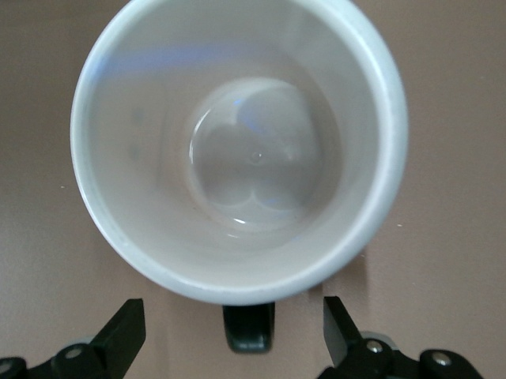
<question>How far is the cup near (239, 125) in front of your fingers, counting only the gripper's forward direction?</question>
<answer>0.018 m</answer>
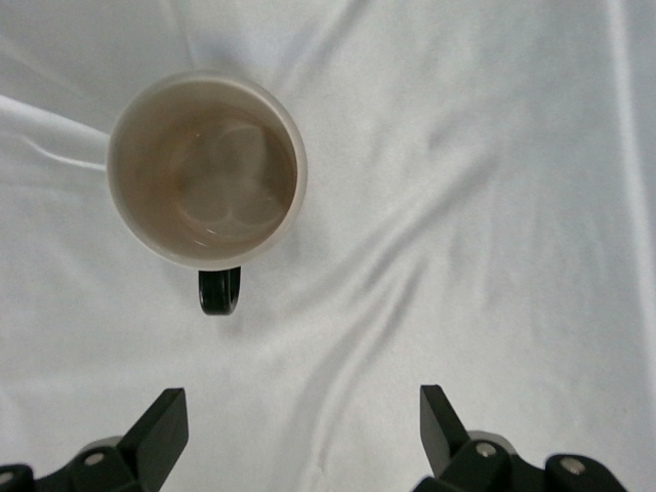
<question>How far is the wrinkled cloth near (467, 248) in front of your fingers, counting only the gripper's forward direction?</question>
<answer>0.129 m</answer>
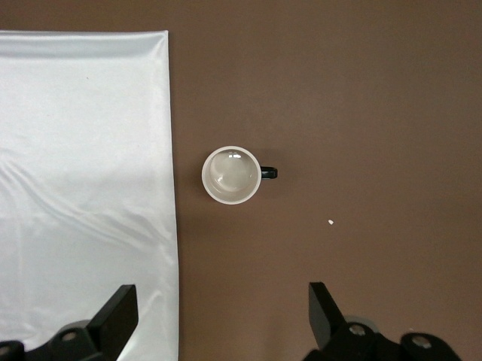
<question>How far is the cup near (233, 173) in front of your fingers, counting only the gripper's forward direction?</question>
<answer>0.393 m</answer>
